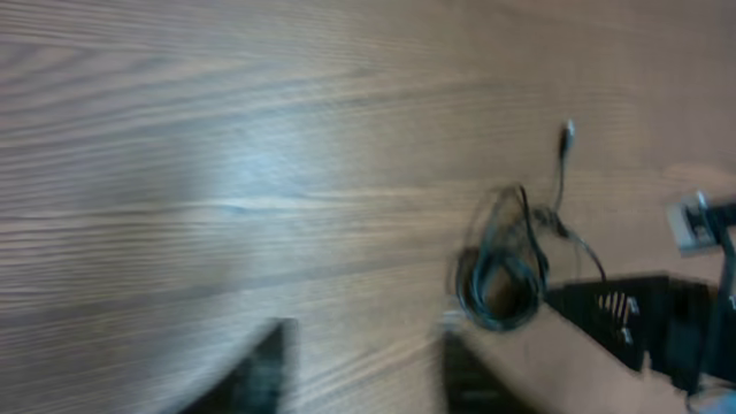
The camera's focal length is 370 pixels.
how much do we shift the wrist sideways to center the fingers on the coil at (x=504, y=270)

Looks like 16.5 cm right.

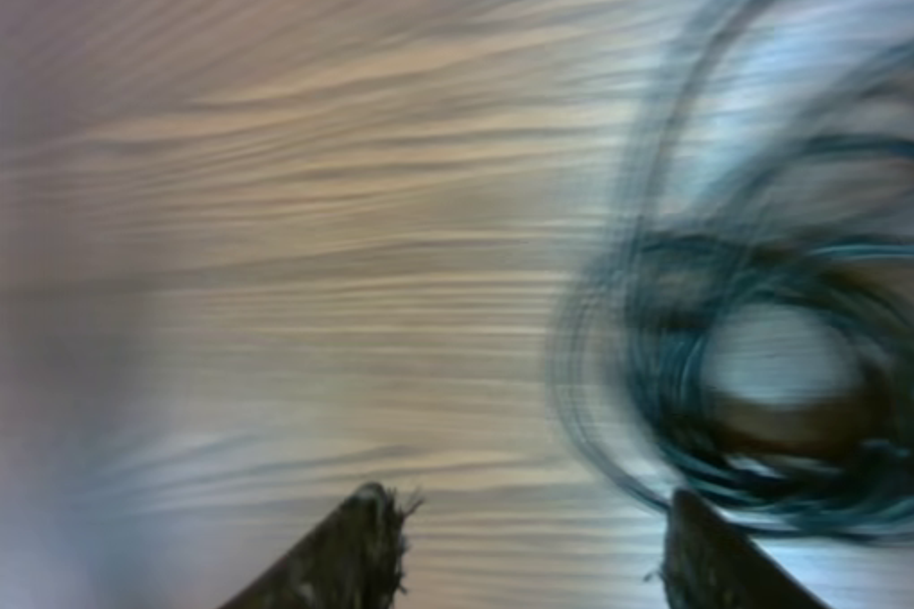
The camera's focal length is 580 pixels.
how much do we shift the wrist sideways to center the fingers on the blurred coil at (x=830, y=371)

Looks like 9.3 cm right.

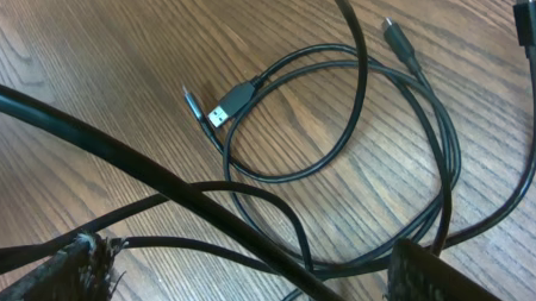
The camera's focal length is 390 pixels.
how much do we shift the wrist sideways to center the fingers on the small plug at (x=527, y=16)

Looks like 15.5 cm right.

